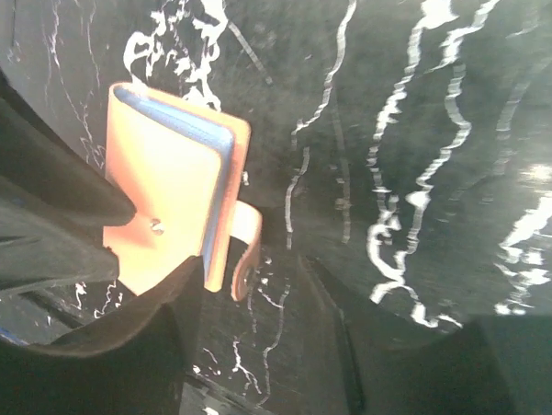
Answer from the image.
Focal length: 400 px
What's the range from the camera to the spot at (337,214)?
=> Around 18.4cm
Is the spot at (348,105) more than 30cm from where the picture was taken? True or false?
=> False
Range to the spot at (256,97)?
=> Around 17.7cm
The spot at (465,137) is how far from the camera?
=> Around 15.1cm
